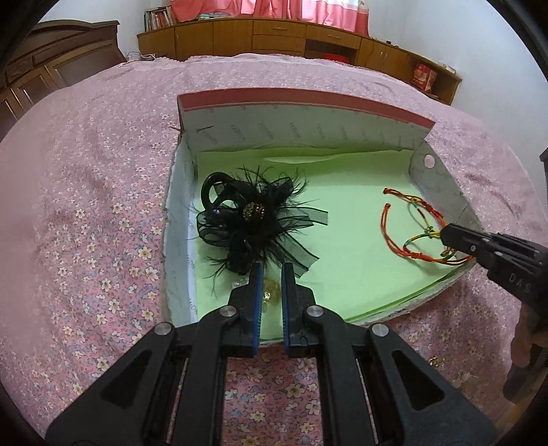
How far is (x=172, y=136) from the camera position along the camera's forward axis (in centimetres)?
25.2

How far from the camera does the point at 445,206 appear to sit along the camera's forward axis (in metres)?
0.187

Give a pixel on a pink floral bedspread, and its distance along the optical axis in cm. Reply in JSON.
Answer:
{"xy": [103, 206], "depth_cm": 16.0}

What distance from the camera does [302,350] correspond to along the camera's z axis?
0.218ft

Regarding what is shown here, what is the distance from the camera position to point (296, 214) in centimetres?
17.5

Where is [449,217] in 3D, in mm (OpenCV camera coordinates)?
(210, -2, 181)

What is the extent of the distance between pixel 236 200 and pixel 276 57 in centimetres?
106.2

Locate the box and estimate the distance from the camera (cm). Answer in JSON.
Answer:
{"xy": [308, 99], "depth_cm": 15.7}

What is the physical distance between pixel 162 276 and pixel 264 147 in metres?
0.148

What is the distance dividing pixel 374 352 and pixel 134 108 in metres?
0.461

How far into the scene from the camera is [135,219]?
0.494 ft

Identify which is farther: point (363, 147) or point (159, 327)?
point (363, 147)

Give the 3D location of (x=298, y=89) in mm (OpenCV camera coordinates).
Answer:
(23, -106, 148)

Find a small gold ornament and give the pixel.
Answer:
(271,290)

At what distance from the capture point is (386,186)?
213 millimetres

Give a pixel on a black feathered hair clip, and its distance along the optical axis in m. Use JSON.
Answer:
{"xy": [253, 219], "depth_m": 0.127}

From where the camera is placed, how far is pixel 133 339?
104 millimetres

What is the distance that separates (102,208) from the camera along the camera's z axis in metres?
0.159

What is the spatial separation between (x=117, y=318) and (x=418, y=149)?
357 millimetres

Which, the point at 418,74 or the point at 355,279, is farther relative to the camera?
the point at 418,74

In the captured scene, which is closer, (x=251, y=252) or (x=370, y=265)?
(x=251, y=252)
